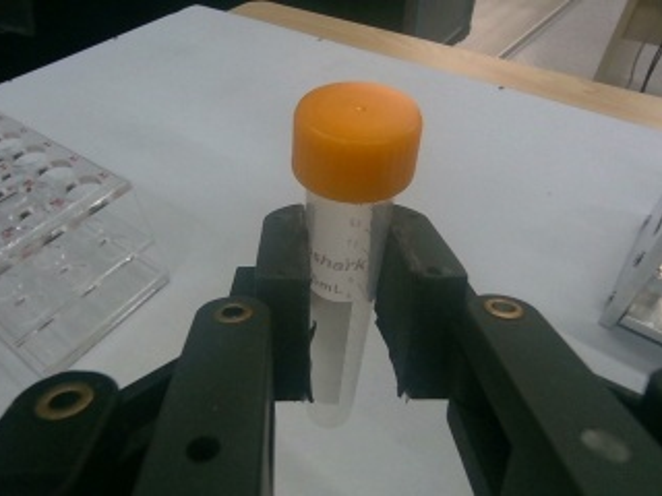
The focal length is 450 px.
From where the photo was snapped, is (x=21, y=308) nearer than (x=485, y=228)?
Yes

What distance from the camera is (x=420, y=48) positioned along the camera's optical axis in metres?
0.51

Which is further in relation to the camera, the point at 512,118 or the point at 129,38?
the point at 129,38

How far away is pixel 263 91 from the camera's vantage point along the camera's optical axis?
404 mm

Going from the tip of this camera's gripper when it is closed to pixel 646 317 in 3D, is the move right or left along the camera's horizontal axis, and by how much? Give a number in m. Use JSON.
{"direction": "right", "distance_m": 0.143}

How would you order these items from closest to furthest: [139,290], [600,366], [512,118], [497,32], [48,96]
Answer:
[600,366] → [139,290] → [512,118] → [48,96] → [497,32]

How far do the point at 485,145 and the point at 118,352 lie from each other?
283 millimetres

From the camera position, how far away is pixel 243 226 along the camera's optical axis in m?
0.28

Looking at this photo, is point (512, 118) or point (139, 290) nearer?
point (139, 290)

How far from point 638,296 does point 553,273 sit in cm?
4.7

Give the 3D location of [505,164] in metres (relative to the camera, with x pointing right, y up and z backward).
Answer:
(0.124, 0.060, -0.325)

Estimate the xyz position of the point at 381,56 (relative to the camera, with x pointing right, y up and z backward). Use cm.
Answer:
(5.0, 19.0, -44.7)

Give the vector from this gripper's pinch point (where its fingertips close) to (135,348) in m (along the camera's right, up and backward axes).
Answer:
(-0.103, -0.045, -0.111)

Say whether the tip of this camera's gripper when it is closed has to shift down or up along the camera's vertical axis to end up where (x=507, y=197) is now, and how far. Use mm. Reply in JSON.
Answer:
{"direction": "up", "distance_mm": 40}

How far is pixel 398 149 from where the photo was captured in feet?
0.21

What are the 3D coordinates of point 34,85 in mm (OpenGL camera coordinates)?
(-290, 159, -423)

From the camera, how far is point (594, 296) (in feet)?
0.80

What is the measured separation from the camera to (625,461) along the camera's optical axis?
0.149ft

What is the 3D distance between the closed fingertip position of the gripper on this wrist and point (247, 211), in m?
0.19

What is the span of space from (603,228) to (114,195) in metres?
0.28

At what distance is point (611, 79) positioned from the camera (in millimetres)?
1374

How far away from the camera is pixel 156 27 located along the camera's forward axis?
51.4 centimetres

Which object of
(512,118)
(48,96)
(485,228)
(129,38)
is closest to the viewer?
(485,228)

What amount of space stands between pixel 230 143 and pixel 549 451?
1.095 ft

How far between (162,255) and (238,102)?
0.18m

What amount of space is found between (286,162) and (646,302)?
9.11 inches

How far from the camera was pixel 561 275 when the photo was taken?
253 mm
